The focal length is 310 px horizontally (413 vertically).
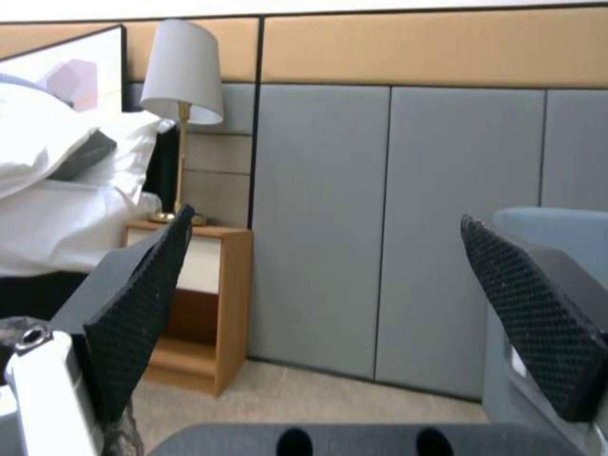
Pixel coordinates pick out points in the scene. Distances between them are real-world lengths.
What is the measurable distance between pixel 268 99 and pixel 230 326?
728 millimetres

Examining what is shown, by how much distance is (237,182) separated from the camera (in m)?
1.360

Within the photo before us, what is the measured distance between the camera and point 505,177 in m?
1.194

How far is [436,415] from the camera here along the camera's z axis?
3.671ft

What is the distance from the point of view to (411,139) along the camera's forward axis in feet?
4.094

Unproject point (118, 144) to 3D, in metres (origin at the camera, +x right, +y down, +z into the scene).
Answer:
(-0.733, -0.246, 1.207)

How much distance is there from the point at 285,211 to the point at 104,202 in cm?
66.3

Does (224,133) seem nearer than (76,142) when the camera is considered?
No

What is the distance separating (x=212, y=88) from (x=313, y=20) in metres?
0.484

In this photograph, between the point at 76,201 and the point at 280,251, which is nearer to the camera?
the point at 76,201

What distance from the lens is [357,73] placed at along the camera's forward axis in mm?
1281

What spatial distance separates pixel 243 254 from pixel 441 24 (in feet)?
3.457

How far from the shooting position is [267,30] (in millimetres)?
1344

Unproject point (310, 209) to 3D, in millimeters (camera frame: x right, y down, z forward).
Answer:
(22, -58, 1316)

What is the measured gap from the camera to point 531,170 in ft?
3.866

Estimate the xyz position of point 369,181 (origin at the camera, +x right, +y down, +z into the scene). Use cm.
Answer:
(26.4, -14.2, 127.6)

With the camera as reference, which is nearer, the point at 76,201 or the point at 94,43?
the point at 76,201

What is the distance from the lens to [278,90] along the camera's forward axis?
1332 mm

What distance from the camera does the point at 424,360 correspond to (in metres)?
1.258

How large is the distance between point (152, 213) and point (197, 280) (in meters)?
0.375

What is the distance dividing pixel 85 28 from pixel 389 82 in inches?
56.53
